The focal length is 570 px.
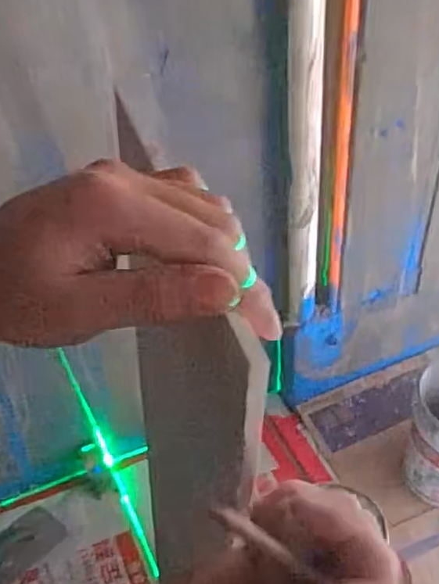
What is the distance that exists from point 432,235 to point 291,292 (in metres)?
0.457

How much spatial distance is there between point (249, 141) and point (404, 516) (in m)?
1.085

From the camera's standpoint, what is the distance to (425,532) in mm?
1491

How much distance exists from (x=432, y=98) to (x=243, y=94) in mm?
427

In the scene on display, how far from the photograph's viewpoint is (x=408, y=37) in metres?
1.293

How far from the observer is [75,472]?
1788mm

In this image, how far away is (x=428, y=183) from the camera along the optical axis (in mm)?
1564

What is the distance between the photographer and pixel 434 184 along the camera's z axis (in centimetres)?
158.1

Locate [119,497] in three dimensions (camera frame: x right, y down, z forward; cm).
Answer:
(-31.0, 63.7, 174.1)

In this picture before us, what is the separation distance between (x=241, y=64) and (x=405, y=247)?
64.5 centimetres

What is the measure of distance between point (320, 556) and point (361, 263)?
4.715ft

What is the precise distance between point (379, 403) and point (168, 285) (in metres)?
1.769

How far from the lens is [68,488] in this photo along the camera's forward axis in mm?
1781

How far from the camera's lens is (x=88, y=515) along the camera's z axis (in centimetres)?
171.6

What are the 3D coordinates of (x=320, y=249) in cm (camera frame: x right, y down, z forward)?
(27.8, -10.1, 160.2)

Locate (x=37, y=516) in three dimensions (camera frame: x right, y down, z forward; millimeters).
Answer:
(-548, 682, 1725)

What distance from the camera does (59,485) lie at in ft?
5.860

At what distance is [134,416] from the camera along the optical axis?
1862mm
